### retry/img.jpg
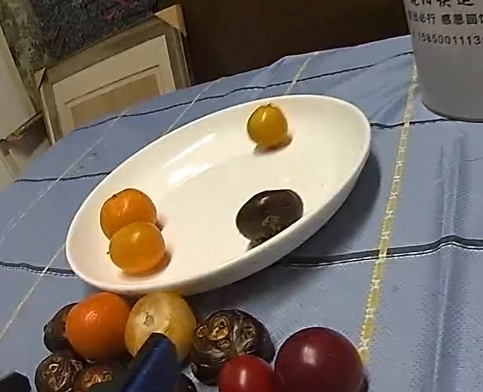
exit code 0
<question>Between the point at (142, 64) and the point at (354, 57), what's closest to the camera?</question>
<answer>point at (354, 57)</answer>
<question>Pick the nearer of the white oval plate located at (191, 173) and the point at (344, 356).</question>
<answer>point at (344, 356)</answer>
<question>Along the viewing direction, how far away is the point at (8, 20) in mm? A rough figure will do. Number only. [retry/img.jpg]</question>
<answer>1430</answer>
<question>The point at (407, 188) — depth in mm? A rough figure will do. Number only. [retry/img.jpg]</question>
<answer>294</answer>
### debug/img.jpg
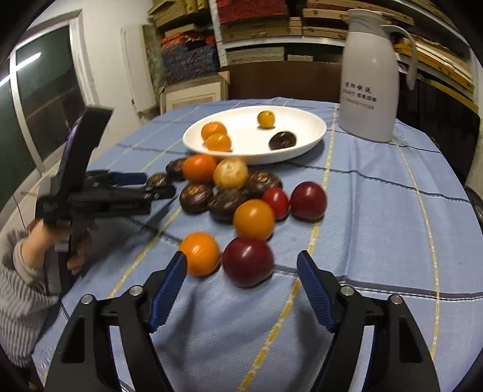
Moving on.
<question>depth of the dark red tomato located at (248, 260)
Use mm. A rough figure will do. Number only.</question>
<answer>124</answer>
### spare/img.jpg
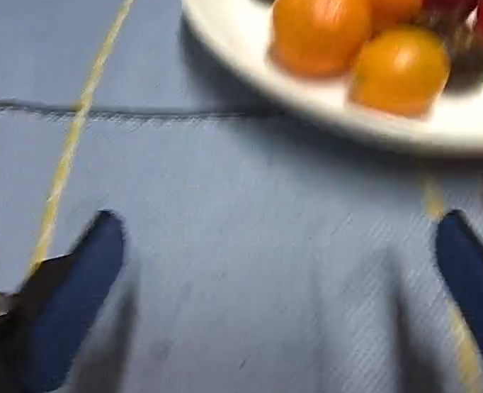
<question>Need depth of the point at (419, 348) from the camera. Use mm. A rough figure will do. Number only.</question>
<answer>135</answer>
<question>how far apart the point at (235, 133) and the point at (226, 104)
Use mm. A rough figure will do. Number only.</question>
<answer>19</answer>
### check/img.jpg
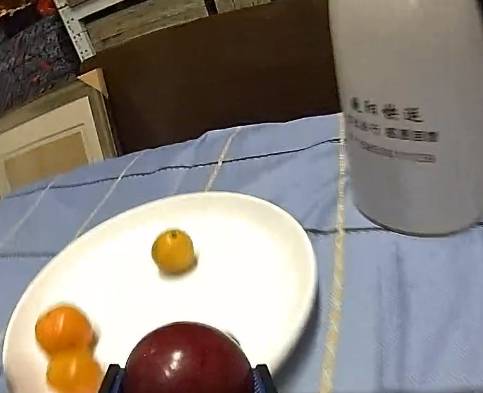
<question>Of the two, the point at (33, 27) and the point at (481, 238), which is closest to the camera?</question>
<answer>point at (481, 238)</answer>
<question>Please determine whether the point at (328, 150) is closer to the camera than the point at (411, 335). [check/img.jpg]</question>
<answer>no</answer>
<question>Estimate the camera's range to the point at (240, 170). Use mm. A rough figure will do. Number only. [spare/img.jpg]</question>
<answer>180</answer>
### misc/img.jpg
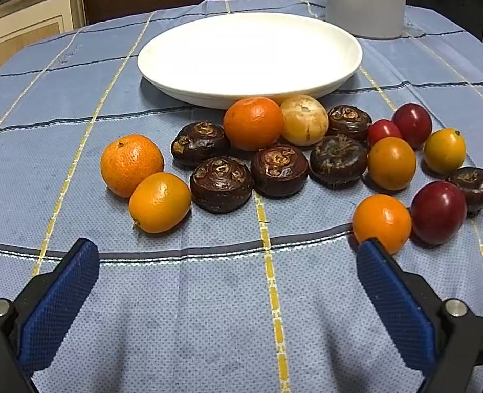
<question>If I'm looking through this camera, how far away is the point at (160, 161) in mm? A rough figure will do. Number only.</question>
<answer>216</answer>
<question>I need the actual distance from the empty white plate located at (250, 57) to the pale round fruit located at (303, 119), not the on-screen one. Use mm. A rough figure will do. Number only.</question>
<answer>181</answer>
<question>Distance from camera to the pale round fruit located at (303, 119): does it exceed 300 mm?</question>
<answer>no</answer>
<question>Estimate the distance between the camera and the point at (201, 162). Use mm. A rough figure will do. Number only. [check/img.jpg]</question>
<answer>522</answer>
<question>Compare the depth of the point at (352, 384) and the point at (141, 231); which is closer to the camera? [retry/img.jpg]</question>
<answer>point at (352, 384)</answer>
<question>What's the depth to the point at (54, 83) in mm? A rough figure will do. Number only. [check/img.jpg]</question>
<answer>1271</answer>
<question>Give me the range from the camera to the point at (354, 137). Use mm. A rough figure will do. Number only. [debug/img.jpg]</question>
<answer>318</answer>
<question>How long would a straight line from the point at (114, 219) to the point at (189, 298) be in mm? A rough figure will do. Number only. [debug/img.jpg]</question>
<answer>179</answer>
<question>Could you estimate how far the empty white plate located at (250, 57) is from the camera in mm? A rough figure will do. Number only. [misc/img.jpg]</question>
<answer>367</answer>
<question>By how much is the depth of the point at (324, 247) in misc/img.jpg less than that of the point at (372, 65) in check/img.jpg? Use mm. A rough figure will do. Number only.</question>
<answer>74</answer>
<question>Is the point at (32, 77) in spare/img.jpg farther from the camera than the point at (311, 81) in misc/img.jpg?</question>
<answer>no</answer>
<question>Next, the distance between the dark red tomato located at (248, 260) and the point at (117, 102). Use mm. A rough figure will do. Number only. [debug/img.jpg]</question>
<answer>1539</answer>
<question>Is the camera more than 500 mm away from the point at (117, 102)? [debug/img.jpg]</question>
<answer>yes</answer>
